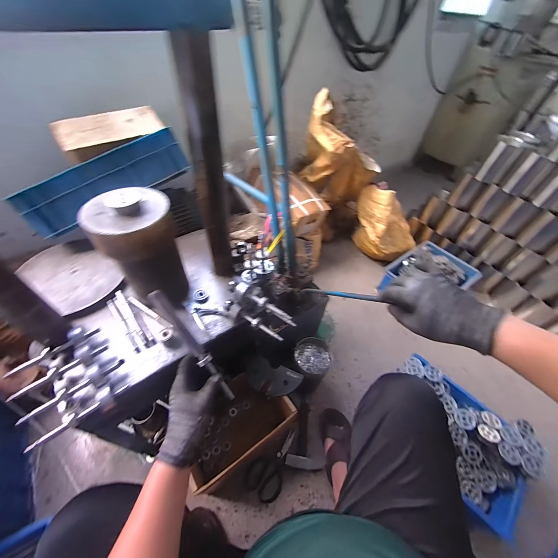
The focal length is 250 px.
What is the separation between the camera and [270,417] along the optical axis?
0.817 meters

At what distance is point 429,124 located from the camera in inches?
87.34

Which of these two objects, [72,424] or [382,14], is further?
[382,14]

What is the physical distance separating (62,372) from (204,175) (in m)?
0.471

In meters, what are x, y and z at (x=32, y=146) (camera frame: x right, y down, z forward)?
(-0.803, -0.431, 0.807)

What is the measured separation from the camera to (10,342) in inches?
31.21

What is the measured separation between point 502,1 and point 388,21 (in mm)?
1181

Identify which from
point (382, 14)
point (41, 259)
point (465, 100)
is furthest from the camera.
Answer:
point (465, 100)

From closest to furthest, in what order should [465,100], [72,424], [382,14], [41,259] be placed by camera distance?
[72,424], [41,259], [382,14], [465,100]

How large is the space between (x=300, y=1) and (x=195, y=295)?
116.0 cm

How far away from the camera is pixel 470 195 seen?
4.155ft

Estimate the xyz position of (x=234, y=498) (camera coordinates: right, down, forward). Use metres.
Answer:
(-0.129, 0.643, 0.728)

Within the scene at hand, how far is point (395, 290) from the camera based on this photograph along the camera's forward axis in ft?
1.242

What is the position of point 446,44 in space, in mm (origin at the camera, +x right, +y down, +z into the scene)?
(1026, -1443, 1523)

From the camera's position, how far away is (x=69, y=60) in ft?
2.732

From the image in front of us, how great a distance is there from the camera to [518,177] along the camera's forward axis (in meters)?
1.084

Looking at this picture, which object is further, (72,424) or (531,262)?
(531,262)

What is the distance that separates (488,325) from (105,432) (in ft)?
2.394

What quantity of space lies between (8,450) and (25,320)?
519 millimetres

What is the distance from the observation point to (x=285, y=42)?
3.424ft

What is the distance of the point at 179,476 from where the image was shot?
38.1 centimetres

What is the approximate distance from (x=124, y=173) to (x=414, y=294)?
0.761m

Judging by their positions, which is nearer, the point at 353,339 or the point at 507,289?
the point at 353,339
